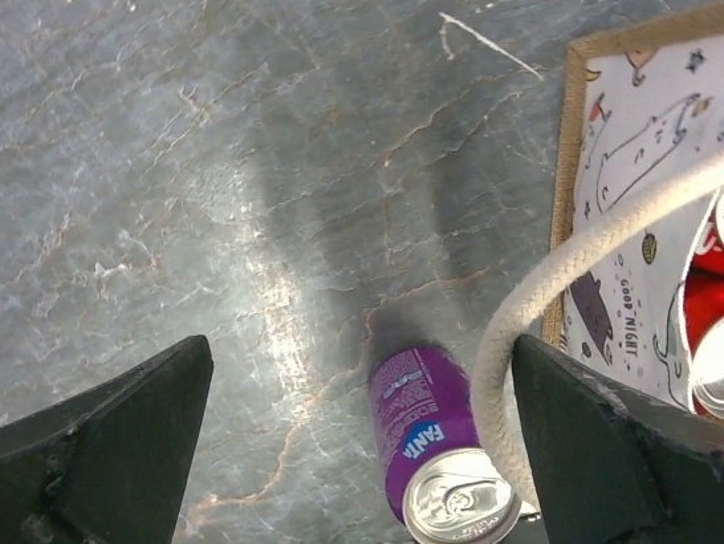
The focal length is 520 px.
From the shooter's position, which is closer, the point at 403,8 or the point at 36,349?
the point at 403,8

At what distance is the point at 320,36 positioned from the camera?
0.931ft

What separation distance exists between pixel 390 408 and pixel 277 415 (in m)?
0.096

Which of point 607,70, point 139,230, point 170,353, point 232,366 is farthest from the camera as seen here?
point 232,366

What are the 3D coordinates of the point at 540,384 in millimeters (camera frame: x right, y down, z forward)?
(42, 27, 122)

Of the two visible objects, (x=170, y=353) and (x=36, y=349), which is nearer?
(x=170, y=353)

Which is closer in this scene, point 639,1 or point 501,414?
point 501,414

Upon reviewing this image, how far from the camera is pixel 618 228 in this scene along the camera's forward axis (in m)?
0.140

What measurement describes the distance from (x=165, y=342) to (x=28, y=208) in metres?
0.107

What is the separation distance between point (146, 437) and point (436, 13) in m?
0.267

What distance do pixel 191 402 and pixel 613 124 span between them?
0.796 ft

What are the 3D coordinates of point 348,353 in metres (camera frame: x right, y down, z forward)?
(-0.009, 0.051, 0.324)

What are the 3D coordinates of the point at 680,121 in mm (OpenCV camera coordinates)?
(129, -61, 207)

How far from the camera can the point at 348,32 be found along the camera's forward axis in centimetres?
28.4

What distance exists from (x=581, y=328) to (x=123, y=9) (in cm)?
30.6

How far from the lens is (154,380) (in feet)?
0.357

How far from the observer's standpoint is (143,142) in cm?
28.8

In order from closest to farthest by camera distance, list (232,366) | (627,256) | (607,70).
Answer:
(627,256)
(607,70)
(232,366)

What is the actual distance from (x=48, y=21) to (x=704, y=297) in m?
0.349

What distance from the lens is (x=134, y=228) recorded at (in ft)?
0.977

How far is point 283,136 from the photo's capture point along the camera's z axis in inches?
11.55

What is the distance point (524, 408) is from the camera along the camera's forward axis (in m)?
0.134

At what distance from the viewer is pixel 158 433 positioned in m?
0.111
